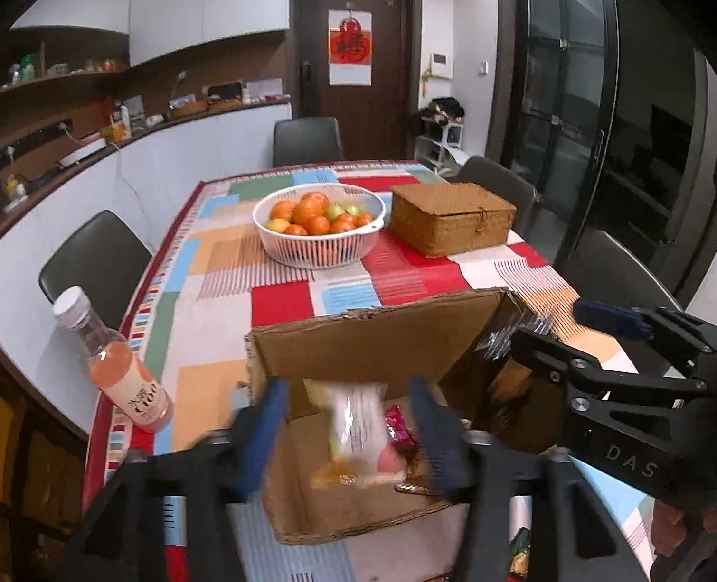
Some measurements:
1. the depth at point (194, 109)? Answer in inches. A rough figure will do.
about 54 inches
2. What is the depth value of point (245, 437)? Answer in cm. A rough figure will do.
about 8 centimetres
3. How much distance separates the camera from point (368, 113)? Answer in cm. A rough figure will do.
about 205 centimetres
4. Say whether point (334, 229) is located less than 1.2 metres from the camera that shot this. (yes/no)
yes
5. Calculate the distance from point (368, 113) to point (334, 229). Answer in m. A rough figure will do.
about 2.07 metres
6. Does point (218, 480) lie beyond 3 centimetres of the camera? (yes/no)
yes
